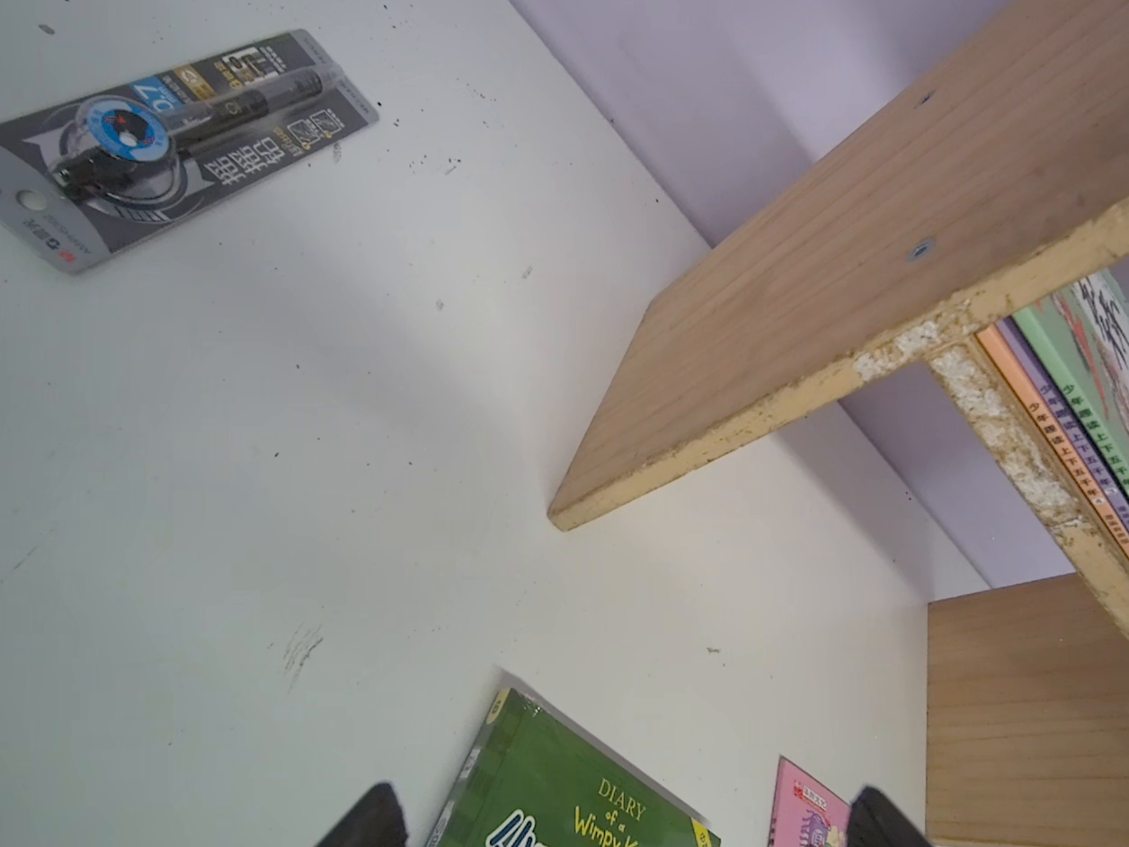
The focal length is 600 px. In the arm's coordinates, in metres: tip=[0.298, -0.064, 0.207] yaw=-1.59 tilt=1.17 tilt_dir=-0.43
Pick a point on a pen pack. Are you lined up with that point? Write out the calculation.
Pen pack: at (154, 138)
Where the gripper would land if lowered straight down: (271, 832)
Gap right in the image ≈ -0.117 m
Gap up in the image ≈ 0.241 m
Image right, in the arm's axes = (cos(yaw), sin(yaw)) = (cos(-1.59), sin(-1.59)) = (-0.019, -1.000)
Image up, in the arm's axes = (-sin(yaw), cos(yaw)) = (1.000, -0.019)
Move = gap right · image right + gap up · image up = -0.117 · (-0.019, -1.000) + 0.241 · (1.000, -0.019) = (0.243, 0.112) m
New position = tip + move = (0.298, -0.064) + (0.243, 0.112) = (0.541, 0.048) m
Distance to move = √(0.243² + 0.112²) = 0.268 m
Lined up (within 0.02 m)? 0.268 ≥ 0.02, so no
